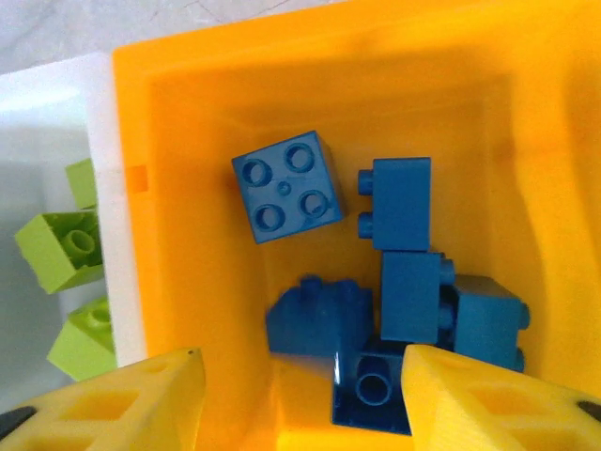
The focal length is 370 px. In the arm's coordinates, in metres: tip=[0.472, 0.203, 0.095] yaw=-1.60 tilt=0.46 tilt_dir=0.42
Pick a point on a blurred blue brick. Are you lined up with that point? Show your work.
Blurred blue brick: pixel (319, 319)
Spot straight below the gripper: (325, 319)
Error right in the image ≈ -0.002 m
Error up in the image ≈ -0.001 m
Image right, in the arm's axes = (cos(yaw), sin(yaw)) = (cos(-1.60), sin(-1.60)) = (-0.029, -1.000)
Image up, in the arm's axes = (-sin(yaw), cos(yaw)) = (1.000, -0.029)
Move = error right × image right + error up × image up = -0.002 × (-0.029, -1.000) + (-0.001) × (1.000, -0.029) = (-0.001, 0.002) m
New position = tip + move = (0.472, 0.203) + (-0.001, 0.002) = (0.471, 0.205) m
Length of the move = √((-0.001)² + 0.002²) = 0.002 m
Lined up (within 0.02 m)? 0.002 < 0.02, so yes
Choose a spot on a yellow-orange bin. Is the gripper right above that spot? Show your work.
Yellow-orange bin: pixel (188, 188)
Spot straight below the gripper: (325, 319)
Error right in the image ≈ -0.035 m
Error up in the image ≈ 0.045 m
Image right, in the arm's axes = (cos(yaw), sin(yaw)) = (cos(-1.60), sin(-1.60)) = (-0.029, -1.000)
Image up, in the arm's axes = (-sin(yaw), cos(yaw)) = (1.000, -0.029)
Move = error right × image right + error up × image up = -0.035 × (-0.029, -1.000) + 0.045 × (1.000, -0.029) = (0.046, 0.034) m
New position = tip + move = (0.472, 0.203) + (0.046, 0.034) = (0.518, 0.237) m
Length of the move = √(0.046² + 0.034²) = 0.057 m
Lined up (within 0.02 m)? 0.057 ≥ 0.02, so no
